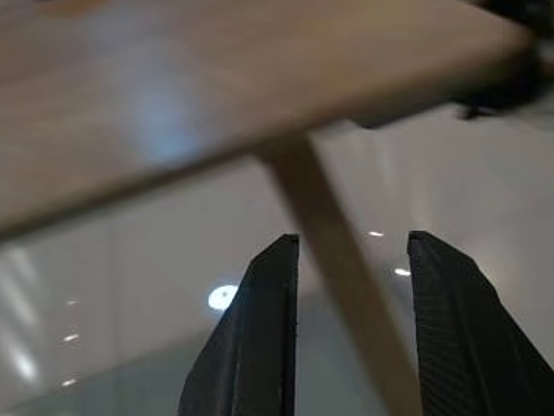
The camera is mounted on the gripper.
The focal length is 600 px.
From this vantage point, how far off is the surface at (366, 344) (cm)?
I'd estimate 57.7 centimetres.
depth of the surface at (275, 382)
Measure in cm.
Depth: 7.6 centimetres.
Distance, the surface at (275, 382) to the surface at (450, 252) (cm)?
About 4.7 centimetres, straight-line.
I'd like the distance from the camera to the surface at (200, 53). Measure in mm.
Close to 449 millimetres.
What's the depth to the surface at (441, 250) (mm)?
Depth: 107 millimetres.
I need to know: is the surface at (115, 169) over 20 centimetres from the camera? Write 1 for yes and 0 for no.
1
